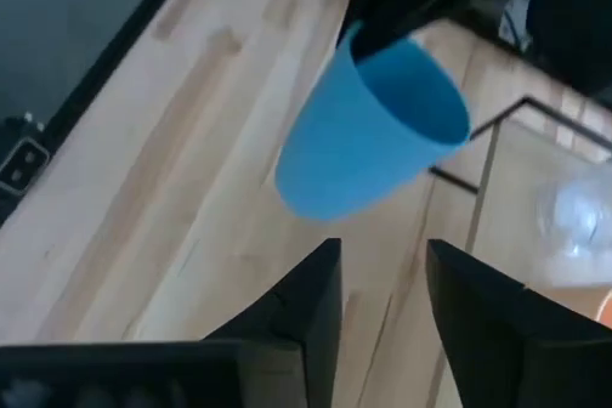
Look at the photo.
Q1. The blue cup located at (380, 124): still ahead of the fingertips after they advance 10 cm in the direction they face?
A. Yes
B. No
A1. B

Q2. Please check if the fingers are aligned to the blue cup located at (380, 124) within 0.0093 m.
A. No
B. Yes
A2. A

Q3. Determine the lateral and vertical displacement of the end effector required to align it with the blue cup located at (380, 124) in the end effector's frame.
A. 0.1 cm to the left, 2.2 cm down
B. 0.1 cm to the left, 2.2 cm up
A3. B

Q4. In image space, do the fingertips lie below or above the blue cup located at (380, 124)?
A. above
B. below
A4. B

